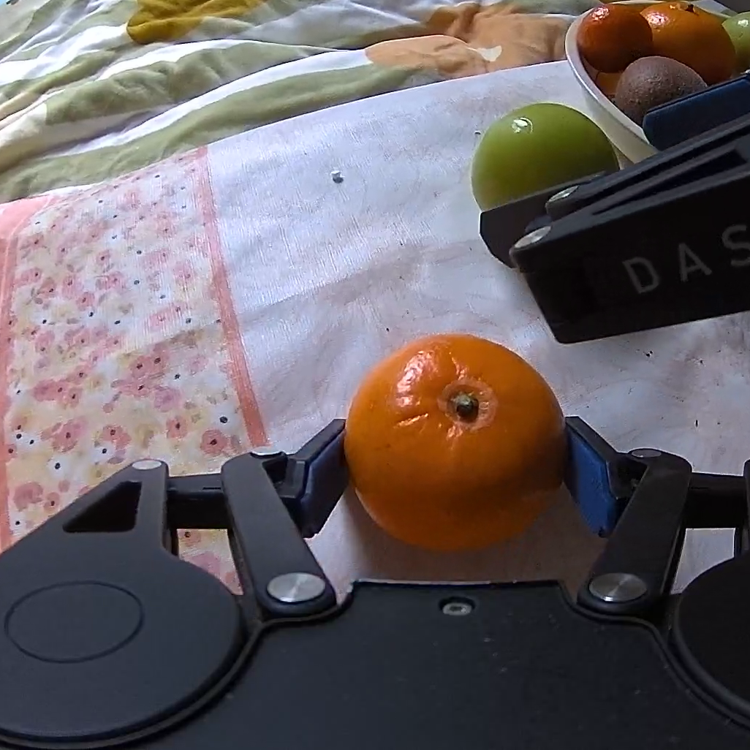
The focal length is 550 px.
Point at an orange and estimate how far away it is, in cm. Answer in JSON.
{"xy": [455, 441], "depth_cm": 11.6}
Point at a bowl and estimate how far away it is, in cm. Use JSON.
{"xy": [618, 128], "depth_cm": 21.8}
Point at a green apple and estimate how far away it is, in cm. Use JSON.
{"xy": [544, 144], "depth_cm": 18.3}
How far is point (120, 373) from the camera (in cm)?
17.3
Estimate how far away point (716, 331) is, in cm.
19.5
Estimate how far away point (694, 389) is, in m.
0.181
